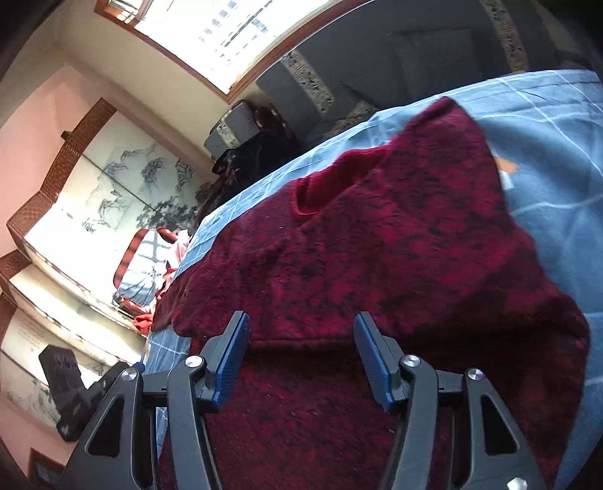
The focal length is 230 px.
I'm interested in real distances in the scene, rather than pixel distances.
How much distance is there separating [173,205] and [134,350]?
4.538ft

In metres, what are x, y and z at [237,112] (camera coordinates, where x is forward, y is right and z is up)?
(1.237, -0.396, 0.911)

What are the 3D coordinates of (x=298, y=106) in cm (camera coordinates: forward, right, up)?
(105.9, -0.8, 79.8)

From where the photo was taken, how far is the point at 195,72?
3.645 feet

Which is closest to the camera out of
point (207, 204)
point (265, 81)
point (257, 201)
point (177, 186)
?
point (257, 201)

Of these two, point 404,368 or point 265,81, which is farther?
point 265,81

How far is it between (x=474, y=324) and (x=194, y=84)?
1.91m

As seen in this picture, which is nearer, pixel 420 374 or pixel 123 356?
pixel 420 374

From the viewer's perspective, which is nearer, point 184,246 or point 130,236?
point 184,246

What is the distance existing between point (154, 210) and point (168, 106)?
0.92 metres

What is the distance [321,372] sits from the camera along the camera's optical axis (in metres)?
0.17

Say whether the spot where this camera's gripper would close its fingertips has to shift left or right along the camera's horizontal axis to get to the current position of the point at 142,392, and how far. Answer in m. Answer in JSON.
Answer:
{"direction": "left", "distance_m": 0.057}

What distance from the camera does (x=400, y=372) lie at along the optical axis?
0.224 feet

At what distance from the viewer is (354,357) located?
0.16 meters

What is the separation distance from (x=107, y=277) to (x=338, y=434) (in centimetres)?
213.1

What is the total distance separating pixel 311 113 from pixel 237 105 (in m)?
0.52

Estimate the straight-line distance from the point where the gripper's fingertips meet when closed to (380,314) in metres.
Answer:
0.05

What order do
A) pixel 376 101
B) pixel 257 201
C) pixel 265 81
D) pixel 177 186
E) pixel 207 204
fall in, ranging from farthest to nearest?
pixel 177 186
pixel 207 204
pixel 265 81
pixel 376 101
pixel 257 201

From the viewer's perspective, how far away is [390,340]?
85mm

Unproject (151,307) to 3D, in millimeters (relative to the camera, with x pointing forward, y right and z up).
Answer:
(1345, -1035, -363)

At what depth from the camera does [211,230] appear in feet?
2.00

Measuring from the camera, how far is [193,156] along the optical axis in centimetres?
182.0

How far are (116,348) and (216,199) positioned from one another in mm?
1586

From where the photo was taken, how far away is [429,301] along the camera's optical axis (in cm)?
11.8

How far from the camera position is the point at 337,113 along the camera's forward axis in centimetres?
97.8

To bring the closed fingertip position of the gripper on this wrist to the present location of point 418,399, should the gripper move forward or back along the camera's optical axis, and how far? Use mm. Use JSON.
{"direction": "back", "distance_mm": 77}

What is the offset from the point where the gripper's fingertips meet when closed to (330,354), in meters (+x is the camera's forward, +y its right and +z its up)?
(0.040, 0.023, -0.041)
